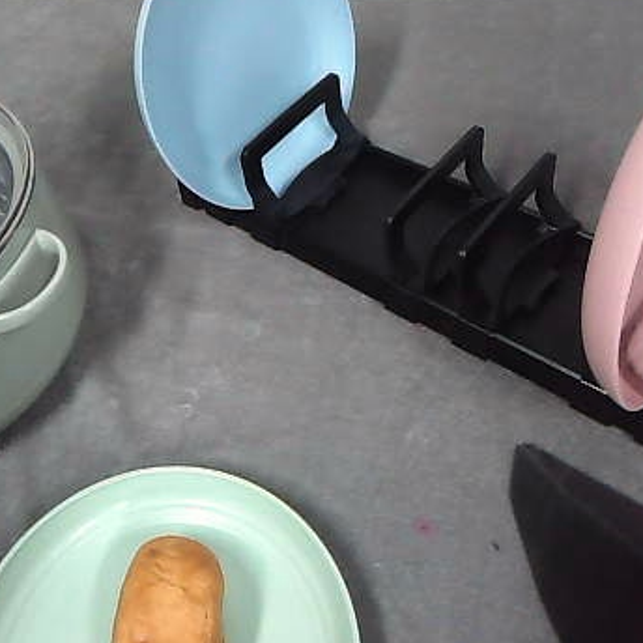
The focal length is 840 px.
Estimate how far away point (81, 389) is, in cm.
55.7
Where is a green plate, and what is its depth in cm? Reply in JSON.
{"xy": [307, 565], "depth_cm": 44.2}
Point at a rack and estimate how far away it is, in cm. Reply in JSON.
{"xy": [466, 266], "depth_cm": 49.7}
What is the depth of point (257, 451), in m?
0.51
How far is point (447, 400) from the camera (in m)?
0.51
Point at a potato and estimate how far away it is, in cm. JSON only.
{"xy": [163, 628], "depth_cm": 39.2}
